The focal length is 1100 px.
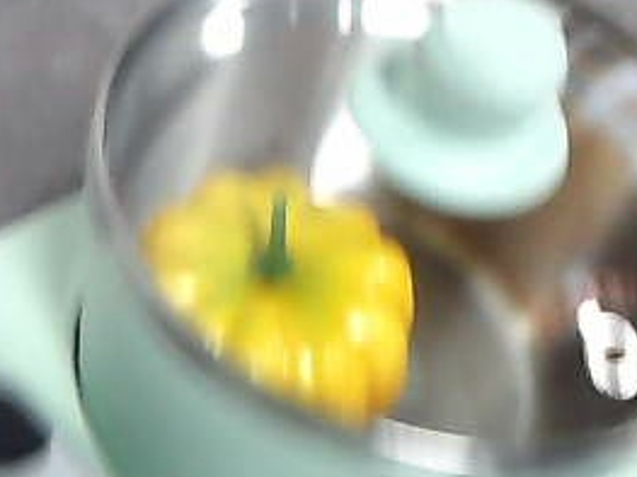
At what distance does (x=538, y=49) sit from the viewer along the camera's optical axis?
235 millimetres

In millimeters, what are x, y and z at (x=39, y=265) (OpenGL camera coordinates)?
(-84, -8, -325)

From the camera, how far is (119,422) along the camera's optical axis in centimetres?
27.0

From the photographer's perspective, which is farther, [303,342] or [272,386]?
[303,342]

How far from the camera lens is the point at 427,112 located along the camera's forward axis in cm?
24.0

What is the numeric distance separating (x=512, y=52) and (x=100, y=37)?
11.00 inches

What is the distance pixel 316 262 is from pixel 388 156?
0.168 feet

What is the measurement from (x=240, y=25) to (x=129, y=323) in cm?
9.8

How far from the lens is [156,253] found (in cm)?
26.6

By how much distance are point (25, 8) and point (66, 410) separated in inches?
9.35

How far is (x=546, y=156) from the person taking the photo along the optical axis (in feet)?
0.812

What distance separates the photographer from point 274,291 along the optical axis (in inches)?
11.04

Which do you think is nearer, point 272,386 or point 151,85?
point 272,386

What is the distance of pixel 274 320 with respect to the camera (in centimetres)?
27.2

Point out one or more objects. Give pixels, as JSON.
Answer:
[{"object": "round clear glass lid", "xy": [461, 214]}]

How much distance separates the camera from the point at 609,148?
0.302m

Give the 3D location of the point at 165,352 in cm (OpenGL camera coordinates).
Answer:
(-3.2, -2.4, -23.2)
